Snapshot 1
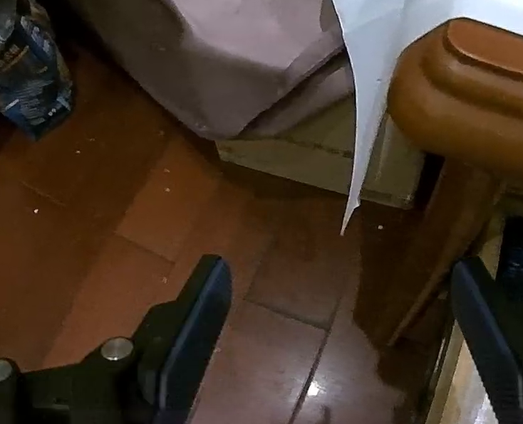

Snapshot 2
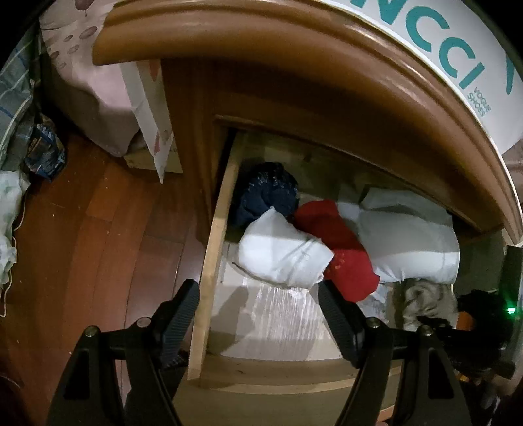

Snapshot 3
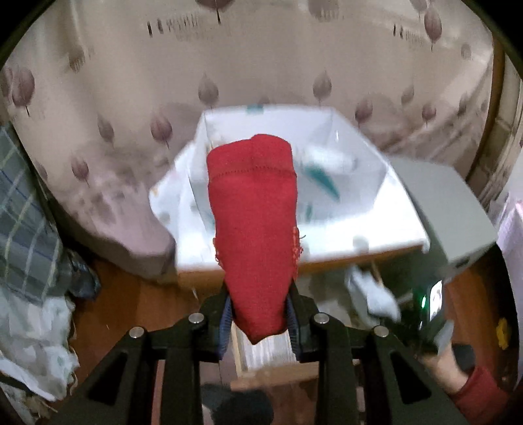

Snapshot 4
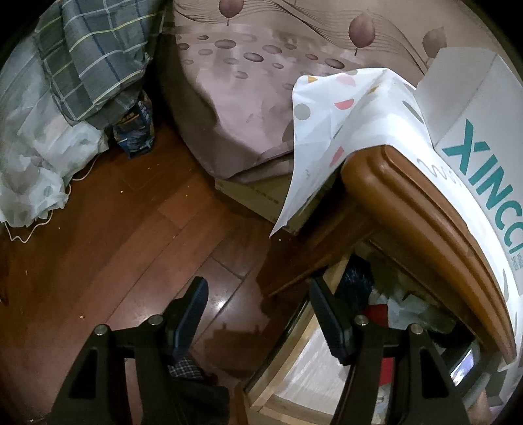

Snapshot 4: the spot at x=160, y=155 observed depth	0.672m
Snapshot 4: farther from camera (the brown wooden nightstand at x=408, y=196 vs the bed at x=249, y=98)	the bed
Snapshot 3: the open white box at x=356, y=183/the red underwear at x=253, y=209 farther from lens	the open white box
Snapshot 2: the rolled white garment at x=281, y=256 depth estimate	0.195m
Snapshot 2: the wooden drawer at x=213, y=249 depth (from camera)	0.163m
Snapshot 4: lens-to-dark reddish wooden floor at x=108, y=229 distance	0.516m
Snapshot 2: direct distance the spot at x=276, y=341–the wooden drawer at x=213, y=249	0.138m
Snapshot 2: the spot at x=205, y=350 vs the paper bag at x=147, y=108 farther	the spot at x=205, y=350
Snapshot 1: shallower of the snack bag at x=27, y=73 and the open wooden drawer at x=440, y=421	the open wooden drawer
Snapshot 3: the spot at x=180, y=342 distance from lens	0.062m
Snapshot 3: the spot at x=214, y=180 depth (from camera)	0.106m
